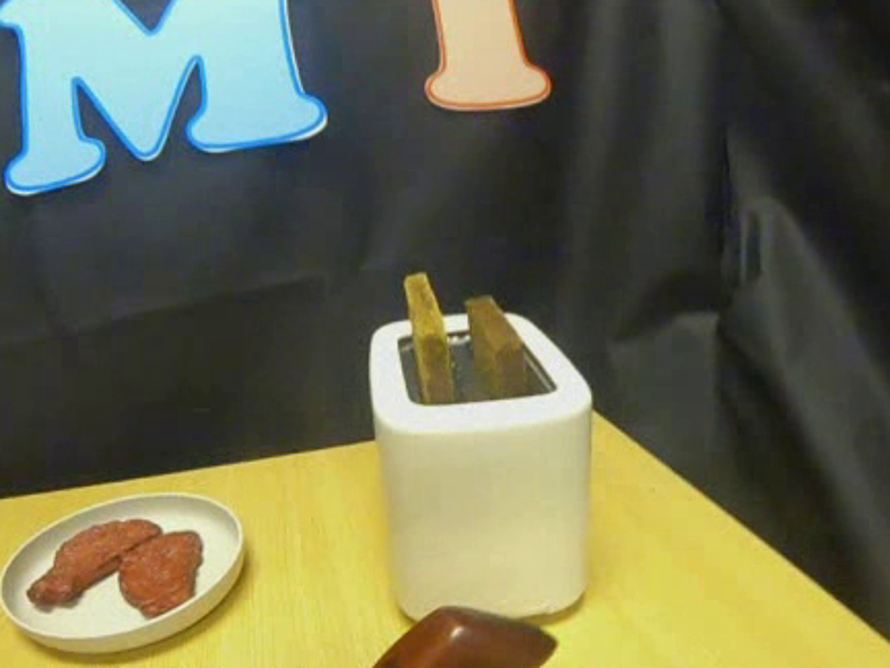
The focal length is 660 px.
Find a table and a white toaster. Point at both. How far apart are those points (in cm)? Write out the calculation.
Table: at (738, 646), depth ≈ 32.8 cm
White toaster: at (481, 471), depth ≈ 32.4 cm
Offset across the image ≈ 19.4 cm
Depth offset = 32.8 - 32.4 = 0.4 cm
Distance = sqrt(offset across the image^2 + depth offset^2) = sqrt(19.4^2 + 0.4^2) = 19.4 cm
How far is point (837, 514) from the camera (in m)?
0.63
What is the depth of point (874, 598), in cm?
58.4
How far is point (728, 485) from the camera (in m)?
0.80
